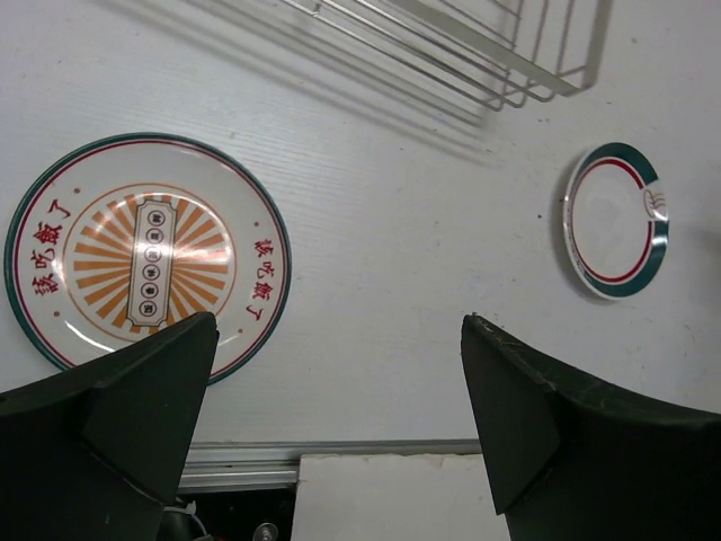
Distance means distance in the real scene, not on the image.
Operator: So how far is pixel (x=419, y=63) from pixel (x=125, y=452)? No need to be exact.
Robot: 0.41 metres
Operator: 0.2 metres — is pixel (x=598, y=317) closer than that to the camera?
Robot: no
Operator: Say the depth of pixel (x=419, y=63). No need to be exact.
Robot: 0.41 metres
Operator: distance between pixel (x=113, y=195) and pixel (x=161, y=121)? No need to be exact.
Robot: 0.07 metres
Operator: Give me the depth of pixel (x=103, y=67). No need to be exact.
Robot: 0.31 metres
